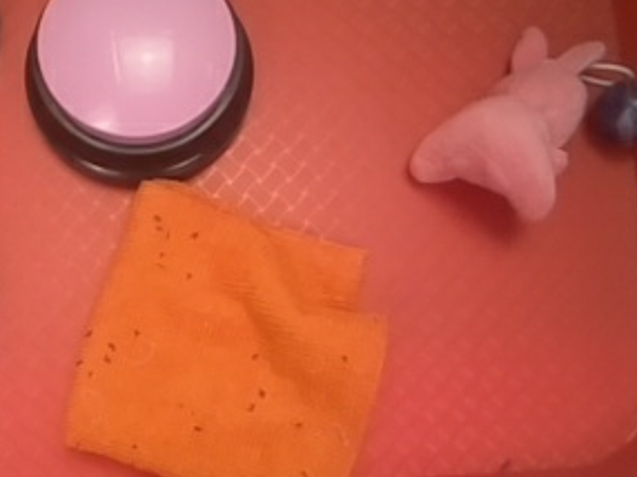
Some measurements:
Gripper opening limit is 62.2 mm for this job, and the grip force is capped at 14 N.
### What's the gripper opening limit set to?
The gripper opening limit is 62.2 mm.

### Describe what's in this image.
A red textured tray holds a round pinkish-purple button with a black base, an orange cloth with dark specks, and a small pink plush near a metal ring and a dark blue round object.

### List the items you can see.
Button with a black base, orange cloth, pink plush with a metal ring, dark blue ball-like object, red tray

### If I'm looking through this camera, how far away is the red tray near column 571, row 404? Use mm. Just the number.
303

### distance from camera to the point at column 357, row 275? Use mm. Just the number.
292

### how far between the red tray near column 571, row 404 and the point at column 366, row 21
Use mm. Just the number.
174

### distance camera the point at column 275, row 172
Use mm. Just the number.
299

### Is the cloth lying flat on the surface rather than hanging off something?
Yes, it's lying on the surface.

